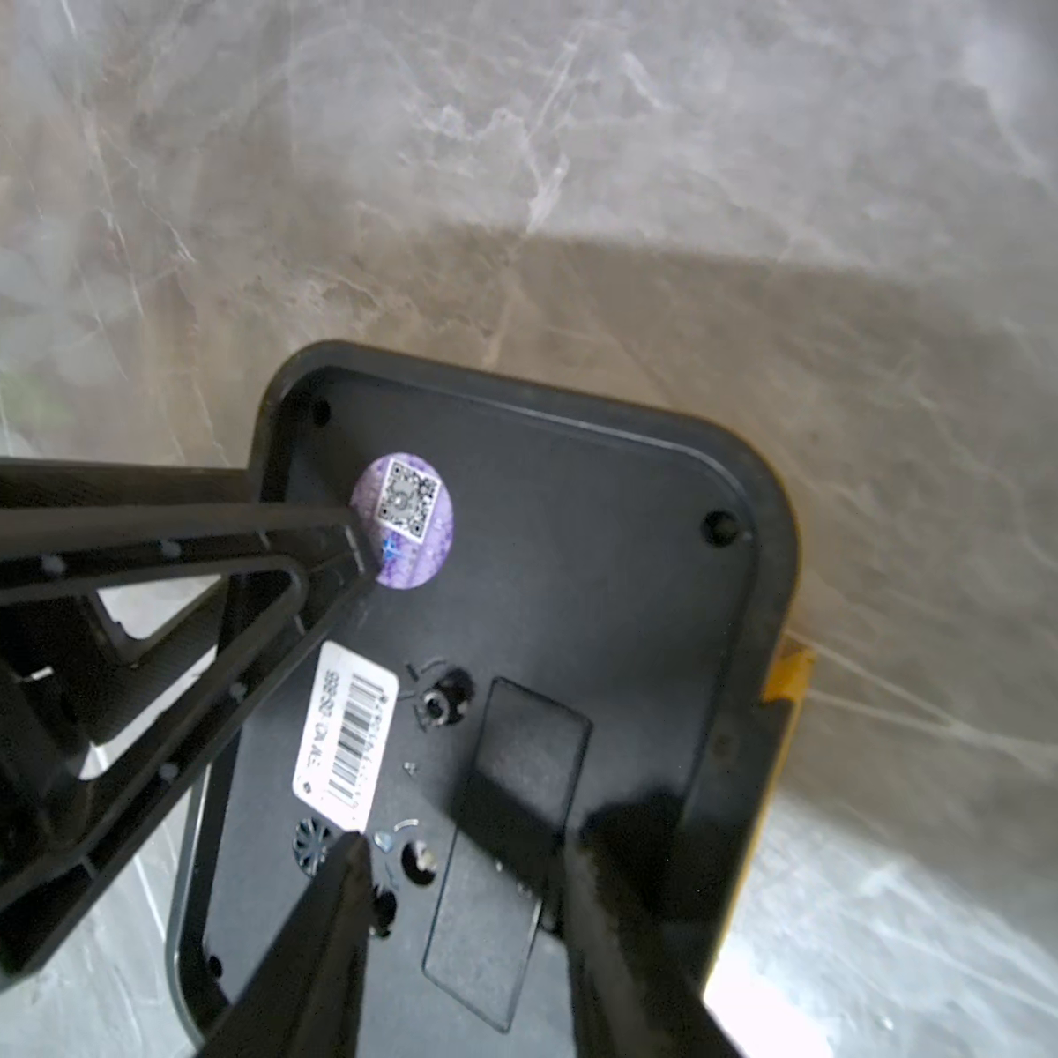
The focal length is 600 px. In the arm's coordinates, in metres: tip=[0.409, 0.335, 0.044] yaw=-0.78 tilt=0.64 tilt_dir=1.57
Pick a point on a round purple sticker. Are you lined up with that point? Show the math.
Round purple sticker: pixel (405, 509)
Spot straight below the gripper: (489, 841)
Offset right in the picture ~ -0.017 m
Offset up in the picture ~ 0.053 m
Picture right, in the arm's axes = (cos(yaw), sin(yaw)) = (cos(-0.78), sin(-0.78)) = (0.711, -0.703)
Picture up, in the arm's axes = (-sin(yaw), cos(yaw)) = (0.703, 0.711)
Move = offset right * picture right + offset up * picture up = -0.017 * (0.711, -0.703) + 0.053 * (0.703, 0.711) = (0.025, 0.050) m
Goal = tip + move = (0.409, 0.335) + (0.025, 0.050) = (0.434, 0.385) m
Distance to move = sqrt(0.025**2 + 0.050**2) = 0.056 m
Lined up (within 0.02 m)? 0.056 >= 0.02, so no
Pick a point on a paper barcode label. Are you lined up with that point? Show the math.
Paper barcode label: pixel (352, 707)
Spot straight below the gripper: (489, 841)
Offset right in the picture ~ -0.030 m
Offset up in the picture ~ 0.017 m
Picture right, in the arm's axes = (cos(yaw), sin(yaw)) = (cos(-0.78), sin(-0.78)) = (0.711, -0.703)
Picture up, in the arm's axes = (-sin(yaw), cos(yaw)) = (0.703, 0.711)
Move = offset right * picture right + offset up * picture up = -0.030 * (0.711, -0.703) + 0.017 * (0.703, 0.711) = (-0.009, 0.033) m
Goal = tip + move = (0.409, 0.335) + (-0.009, 0.033) = (0.400, 0.368) m
Distance to move = sqrt((-0.009)**2 + 0.033**2) = 0.034 m
Lined up (within 0.02 m)? 0.034 >= 0.02, so no
